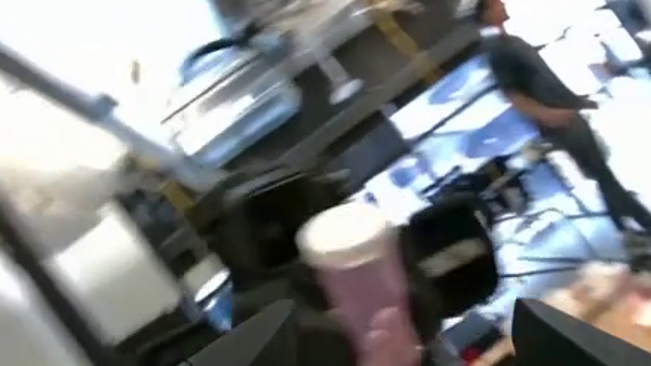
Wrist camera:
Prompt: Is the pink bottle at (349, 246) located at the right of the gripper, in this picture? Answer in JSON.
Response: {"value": false}

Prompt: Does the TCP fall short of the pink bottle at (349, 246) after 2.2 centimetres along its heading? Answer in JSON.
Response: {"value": true}

